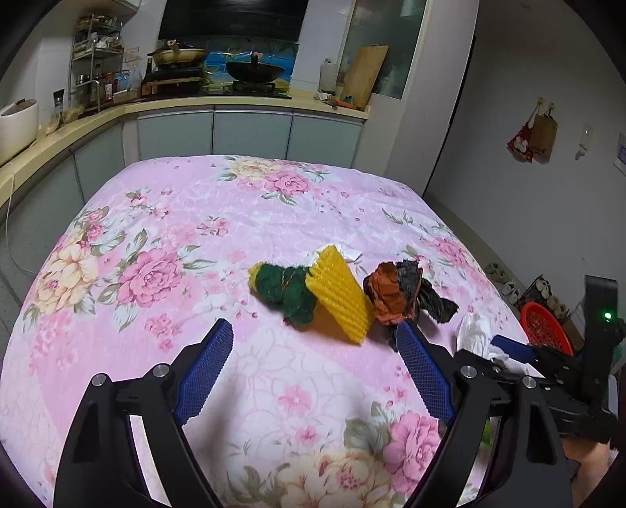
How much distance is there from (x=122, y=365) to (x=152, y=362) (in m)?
0.03

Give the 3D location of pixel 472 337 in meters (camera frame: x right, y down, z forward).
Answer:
(0.147, 0.072, 0.178)

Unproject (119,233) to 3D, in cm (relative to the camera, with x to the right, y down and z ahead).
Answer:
(-24.0, -3.2, 22.7)

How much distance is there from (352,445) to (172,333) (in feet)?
0.53

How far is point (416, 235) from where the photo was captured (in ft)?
1.17

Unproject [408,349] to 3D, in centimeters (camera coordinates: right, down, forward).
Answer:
(4.4, 4.1, 9.9)

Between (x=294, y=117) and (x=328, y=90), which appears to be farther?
(x=328, y=90)

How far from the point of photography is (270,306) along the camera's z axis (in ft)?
0.69

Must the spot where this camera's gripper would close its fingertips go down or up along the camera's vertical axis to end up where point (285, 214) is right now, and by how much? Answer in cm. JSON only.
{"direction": "up", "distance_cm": 9.6}

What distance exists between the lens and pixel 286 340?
0.19 meters

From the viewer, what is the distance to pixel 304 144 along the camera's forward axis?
1.09 metres

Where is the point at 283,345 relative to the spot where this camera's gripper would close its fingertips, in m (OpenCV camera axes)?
(-0.023, 0.034, 0.054)

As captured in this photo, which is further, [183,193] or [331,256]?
[183,193]

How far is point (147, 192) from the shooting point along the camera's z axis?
0.29 meters

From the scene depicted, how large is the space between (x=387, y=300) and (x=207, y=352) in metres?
0.14

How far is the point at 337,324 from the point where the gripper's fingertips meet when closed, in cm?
8.5

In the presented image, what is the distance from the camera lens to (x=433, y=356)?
8.0 centimetres

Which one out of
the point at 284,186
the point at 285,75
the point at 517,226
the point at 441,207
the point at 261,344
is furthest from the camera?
the point at 441,207

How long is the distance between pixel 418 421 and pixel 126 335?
24.8 centimetres

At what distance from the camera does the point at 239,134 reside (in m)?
0.95

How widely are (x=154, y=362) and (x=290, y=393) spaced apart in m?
0.11

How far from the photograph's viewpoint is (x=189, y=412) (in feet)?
0.20

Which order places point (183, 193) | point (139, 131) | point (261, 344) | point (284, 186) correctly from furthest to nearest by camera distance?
point (139, 131)
point (284, 186)
point (183, 193)
point (261, 344)

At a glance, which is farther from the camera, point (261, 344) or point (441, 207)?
point (441, 207)

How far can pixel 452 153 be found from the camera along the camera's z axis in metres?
1.97

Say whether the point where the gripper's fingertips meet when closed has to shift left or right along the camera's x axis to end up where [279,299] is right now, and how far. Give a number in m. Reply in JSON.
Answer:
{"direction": "left", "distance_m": 0.028}

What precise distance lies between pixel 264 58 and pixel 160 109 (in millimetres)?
801
